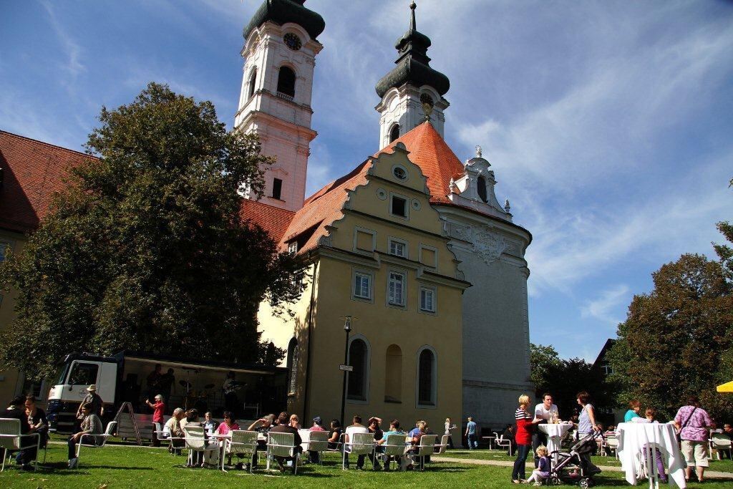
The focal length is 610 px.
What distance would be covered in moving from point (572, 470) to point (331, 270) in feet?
52.0

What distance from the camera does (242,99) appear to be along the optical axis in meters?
50.3

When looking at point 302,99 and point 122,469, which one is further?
point 302,99

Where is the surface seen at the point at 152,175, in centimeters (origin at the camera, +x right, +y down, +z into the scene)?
(-767, -247, 2181)

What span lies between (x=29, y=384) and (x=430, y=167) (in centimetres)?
2347

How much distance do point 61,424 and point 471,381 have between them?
20173 millimetres

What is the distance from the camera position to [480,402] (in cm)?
3177

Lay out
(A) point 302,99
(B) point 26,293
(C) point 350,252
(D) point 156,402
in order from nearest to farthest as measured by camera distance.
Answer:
(D) point 156,402, (B) point 26,293, (C) point 350,252, (A) point 302,99

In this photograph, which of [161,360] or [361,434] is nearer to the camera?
[361,434]

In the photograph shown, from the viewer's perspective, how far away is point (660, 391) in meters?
36.5

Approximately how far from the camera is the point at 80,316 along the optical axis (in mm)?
20453

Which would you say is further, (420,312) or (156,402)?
(420,312)

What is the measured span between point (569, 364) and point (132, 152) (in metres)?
32.2

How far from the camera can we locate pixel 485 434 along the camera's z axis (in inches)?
1222

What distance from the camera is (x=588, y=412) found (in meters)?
10.2

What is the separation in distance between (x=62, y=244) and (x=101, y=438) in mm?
8582

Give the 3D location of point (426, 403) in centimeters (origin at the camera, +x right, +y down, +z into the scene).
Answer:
(261, 686, 2625)

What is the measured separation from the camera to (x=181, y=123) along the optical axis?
77.4 feet

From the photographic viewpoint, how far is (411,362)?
26000 mm

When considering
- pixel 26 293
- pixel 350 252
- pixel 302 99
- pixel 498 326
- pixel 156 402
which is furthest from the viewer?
pixel 302 99

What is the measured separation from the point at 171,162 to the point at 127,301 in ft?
20.1

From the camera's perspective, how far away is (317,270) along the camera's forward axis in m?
24.8

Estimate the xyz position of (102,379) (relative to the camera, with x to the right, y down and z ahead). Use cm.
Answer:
(-780, 398, 1798)
